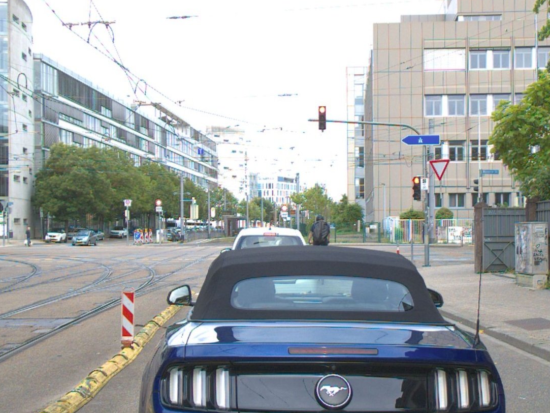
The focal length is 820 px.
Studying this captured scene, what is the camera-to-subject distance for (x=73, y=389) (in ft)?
25.4

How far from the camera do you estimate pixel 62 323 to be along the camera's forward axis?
43.3 ft

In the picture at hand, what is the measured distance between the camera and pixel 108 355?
980cm

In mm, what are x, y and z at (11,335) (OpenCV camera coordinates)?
(-3740, 1742, 11711)

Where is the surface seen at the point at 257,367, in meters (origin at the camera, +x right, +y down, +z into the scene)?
(-0.07, 0.67, 3.55)

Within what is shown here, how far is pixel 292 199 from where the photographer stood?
255 ft

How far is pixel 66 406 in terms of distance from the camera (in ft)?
22.3

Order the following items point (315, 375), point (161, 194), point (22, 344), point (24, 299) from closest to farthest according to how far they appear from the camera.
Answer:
point (315, 375) → point (22, 344) → point (24, 299) → point (161, 194)

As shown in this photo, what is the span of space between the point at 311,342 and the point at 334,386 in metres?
0.22

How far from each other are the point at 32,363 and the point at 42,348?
1.08 m

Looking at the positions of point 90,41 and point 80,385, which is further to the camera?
point 90,41

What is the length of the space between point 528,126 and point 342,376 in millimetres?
25721

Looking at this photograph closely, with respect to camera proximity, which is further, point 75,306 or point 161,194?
point 161,194

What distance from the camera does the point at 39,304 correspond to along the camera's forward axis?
54.1ft

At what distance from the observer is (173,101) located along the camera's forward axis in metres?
25.7

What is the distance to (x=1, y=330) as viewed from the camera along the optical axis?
12.4 metres

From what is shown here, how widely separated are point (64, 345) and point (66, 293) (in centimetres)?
899

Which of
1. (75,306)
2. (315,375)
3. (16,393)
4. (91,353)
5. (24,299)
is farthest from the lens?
(24,299)

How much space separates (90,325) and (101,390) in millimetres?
5300

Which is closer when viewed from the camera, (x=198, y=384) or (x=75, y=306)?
(x=198, y=384)

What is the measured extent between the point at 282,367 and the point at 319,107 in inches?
1038

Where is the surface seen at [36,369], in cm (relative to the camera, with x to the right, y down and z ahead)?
(-258, 168, 891)

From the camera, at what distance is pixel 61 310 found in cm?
1518
